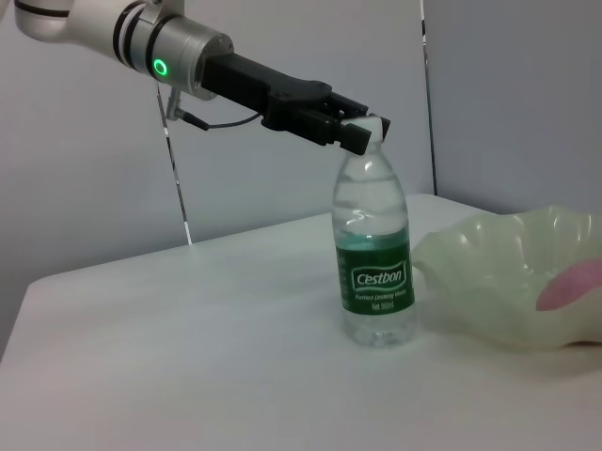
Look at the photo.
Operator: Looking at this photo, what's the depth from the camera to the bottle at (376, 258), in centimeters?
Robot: 42.6 cm
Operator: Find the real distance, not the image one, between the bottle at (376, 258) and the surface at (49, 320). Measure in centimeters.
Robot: 38.4 cm
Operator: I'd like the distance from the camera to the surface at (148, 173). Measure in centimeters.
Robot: 80.7 cm
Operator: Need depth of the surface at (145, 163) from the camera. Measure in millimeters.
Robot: 804 mm
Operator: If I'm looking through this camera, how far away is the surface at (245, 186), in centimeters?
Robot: 85.3 cm
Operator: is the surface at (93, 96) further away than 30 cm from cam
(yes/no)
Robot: yes
